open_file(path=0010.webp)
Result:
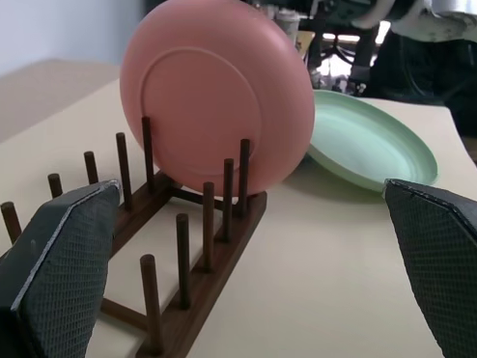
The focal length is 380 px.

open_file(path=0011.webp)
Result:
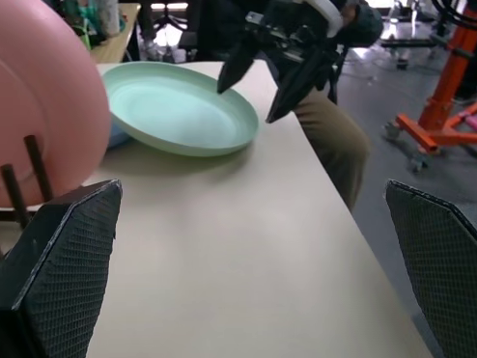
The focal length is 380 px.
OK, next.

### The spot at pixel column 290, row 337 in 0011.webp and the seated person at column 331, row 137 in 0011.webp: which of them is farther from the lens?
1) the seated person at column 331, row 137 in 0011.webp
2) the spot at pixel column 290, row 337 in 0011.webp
1)

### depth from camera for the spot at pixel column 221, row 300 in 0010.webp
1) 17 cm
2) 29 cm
2)

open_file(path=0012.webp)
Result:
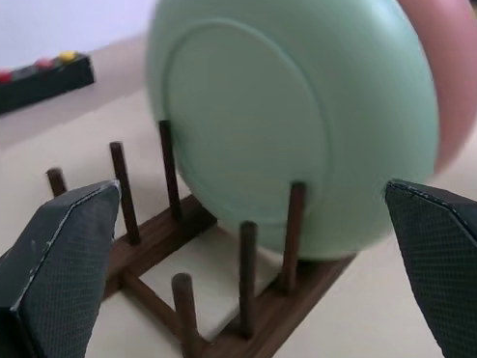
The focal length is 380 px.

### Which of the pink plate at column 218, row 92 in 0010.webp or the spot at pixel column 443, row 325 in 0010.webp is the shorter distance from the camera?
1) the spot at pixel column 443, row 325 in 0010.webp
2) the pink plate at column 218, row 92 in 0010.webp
1)

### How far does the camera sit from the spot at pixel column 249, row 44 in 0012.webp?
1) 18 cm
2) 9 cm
1)

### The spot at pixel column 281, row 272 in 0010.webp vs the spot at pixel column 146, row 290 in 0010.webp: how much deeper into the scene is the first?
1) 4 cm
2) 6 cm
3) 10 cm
3)

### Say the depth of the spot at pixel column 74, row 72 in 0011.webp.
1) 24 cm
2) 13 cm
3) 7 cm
1)

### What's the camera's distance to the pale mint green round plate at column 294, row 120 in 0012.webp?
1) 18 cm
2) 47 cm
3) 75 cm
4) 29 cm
1)

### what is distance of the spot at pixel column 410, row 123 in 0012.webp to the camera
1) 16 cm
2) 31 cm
1)

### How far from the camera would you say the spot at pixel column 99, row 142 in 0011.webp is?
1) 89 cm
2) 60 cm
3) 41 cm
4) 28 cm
4)

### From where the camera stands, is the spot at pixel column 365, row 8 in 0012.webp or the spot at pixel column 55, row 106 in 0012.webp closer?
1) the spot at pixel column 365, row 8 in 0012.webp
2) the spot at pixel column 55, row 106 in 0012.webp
1)

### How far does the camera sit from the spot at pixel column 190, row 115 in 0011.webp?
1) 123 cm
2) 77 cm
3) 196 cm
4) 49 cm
4)

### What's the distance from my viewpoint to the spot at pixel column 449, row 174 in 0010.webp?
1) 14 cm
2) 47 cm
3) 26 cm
2)

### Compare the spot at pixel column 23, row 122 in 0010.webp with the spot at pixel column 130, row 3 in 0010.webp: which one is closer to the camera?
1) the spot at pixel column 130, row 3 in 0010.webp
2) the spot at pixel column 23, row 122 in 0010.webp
2)

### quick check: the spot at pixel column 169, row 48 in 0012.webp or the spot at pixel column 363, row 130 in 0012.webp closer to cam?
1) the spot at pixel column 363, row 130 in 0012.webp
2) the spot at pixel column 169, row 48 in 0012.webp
1)

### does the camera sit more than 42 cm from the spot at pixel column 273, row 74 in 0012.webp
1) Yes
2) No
2)

